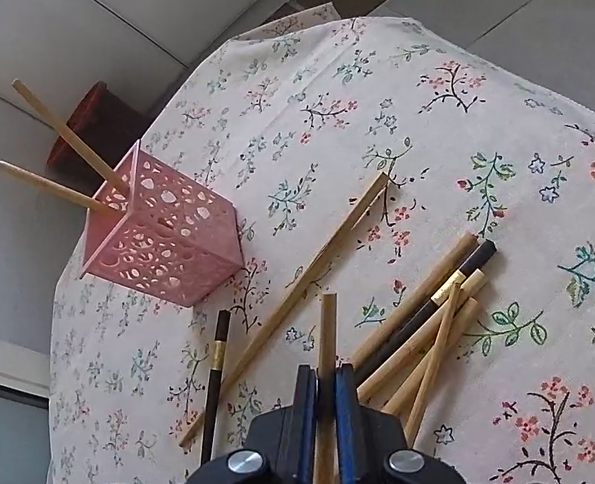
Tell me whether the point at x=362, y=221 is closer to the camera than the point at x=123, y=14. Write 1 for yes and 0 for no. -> 1
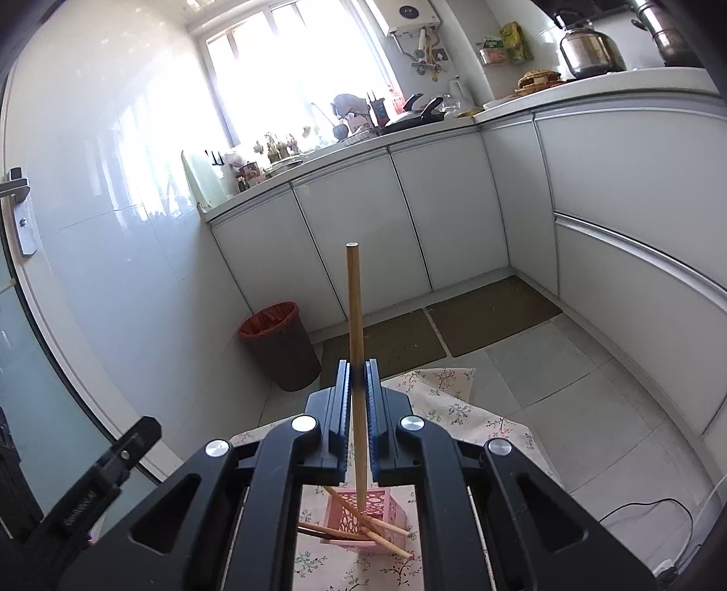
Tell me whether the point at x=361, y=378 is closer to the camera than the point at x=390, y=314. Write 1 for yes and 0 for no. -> 1
